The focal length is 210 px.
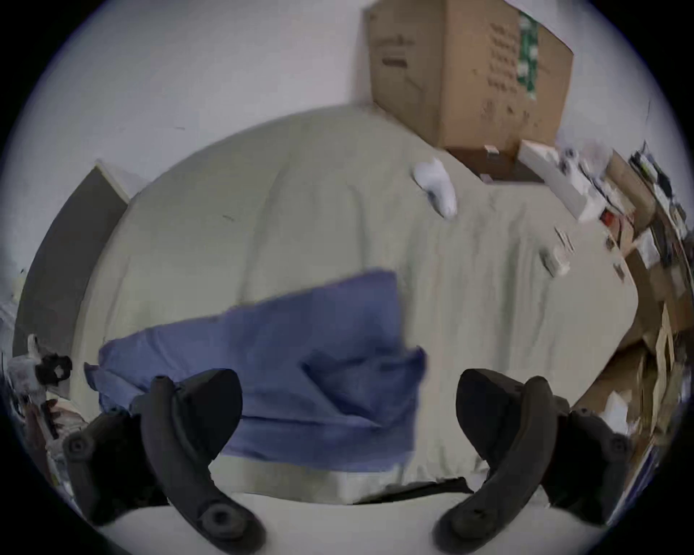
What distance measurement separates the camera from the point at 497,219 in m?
0.292

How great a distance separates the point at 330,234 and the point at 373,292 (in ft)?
0.378

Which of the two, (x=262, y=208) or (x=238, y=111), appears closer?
(x=262, y=208)

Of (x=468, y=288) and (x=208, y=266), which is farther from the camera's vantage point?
(x=208, y=266)

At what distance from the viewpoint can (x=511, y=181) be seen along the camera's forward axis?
35.3cm

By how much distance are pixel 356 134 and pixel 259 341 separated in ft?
1.877

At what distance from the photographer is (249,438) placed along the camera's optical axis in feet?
0.554

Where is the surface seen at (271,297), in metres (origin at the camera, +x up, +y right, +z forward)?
(-0.026, -0.099, 0.258)

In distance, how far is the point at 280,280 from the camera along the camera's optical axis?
270mm

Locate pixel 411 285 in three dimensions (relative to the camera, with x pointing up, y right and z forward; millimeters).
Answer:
(-10, 80, 246)

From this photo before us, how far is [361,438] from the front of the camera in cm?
16.4

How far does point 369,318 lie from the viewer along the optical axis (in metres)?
0.228

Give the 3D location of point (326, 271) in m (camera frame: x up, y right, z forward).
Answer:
(0.008, -0.026, 0.269)

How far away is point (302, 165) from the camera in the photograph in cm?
42.2

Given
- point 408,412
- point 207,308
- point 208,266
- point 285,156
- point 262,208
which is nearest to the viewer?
point 408,412

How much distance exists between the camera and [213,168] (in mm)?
521

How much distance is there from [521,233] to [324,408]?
1.332 ft

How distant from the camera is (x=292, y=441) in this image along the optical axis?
6.60 inches

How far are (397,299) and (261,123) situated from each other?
99.8cm

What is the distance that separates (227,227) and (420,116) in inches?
22.78

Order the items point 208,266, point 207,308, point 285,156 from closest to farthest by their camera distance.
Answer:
point 207,308 < point 208,266 < point 285,156

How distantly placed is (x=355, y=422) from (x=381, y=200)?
1.055ft

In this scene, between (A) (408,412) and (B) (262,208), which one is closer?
(A) (408,412)
